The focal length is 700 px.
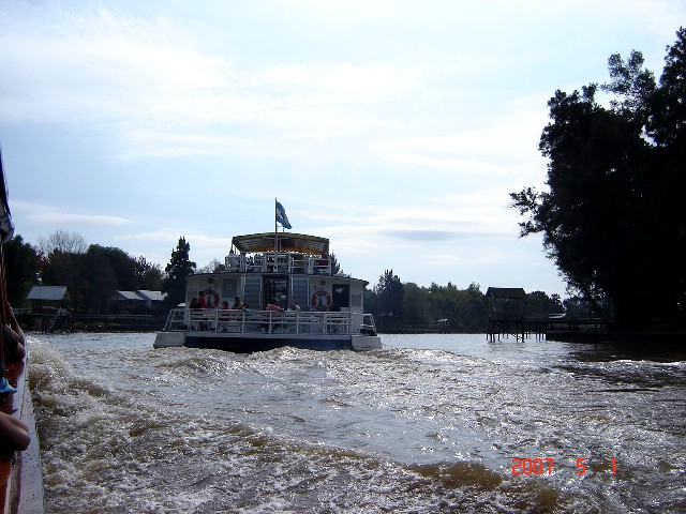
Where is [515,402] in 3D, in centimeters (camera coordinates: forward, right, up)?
(918, 227, -191)

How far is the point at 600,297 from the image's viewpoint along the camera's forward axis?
4709cm

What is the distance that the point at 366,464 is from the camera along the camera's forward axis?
5488 mm

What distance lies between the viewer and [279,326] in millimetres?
21125

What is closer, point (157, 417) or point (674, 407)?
point (157, 417)

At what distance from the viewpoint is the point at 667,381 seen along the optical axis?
12703 mm

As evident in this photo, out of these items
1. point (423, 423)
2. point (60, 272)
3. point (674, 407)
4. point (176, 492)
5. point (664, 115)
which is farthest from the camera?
point (60, 272)

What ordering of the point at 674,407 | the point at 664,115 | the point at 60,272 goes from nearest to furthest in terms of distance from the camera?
the point at 674,407
the point at 664,115
the point at 60,272

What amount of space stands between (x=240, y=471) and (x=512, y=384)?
713 cm

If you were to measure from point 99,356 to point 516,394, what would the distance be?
978cm

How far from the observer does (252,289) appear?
926 inches

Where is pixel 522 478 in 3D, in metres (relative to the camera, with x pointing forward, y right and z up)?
(5.16, 1.33, -1.64)

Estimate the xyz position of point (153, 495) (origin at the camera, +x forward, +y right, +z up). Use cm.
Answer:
(474, -129, -162)

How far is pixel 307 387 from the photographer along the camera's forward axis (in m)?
10.6

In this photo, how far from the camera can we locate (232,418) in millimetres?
7469

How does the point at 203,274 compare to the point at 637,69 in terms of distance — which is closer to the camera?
the point at 203,274

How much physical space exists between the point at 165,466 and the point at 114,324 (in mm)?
62184

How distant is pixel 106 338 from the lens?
4178 cm

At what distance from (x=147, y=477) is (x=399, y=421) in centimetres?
317

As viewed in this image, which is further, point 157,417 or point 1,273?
point 157,417

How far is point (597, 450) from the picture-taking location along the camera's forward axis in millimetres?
6199

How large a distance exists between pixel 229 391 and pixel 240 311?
32.7ft

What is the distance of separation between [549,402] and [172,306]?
6645 cm
